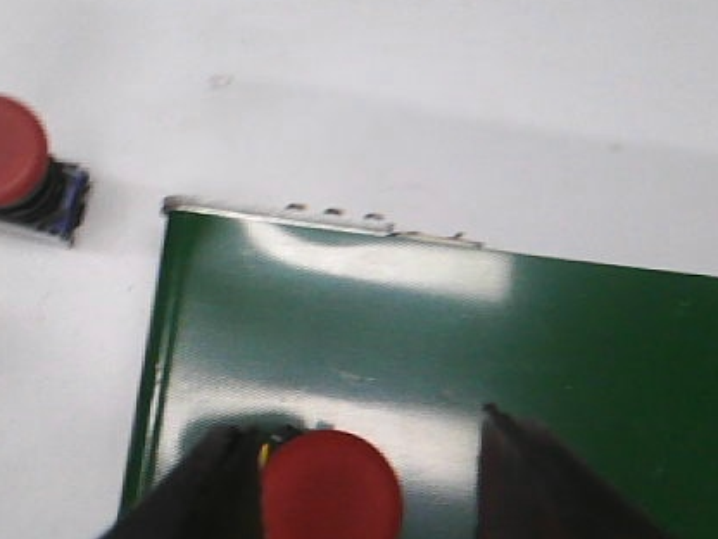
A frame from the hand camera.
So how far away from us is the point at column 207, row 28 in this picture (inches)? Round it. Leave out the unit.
15

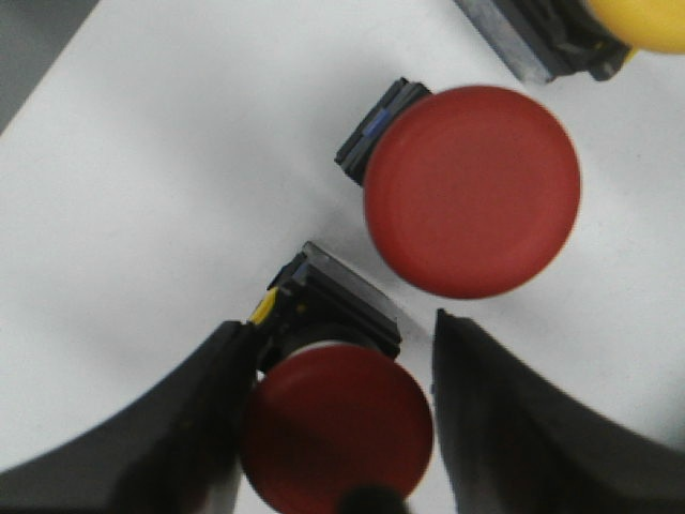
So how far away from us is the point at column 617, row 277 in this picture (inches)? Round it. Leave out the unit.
7

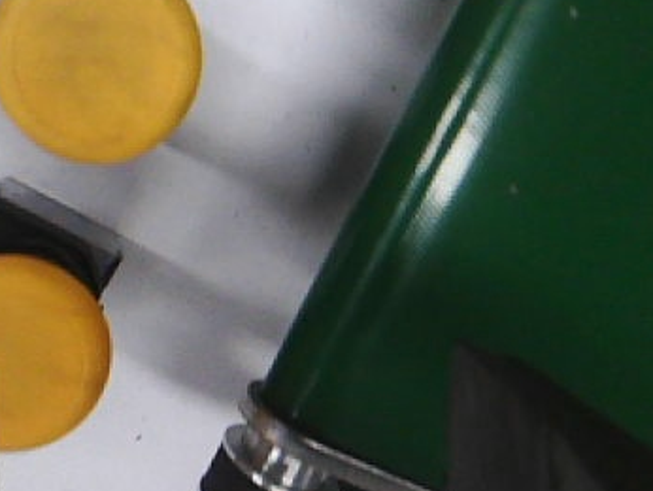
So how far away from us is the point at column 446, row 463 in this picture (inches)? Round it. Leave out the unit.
8

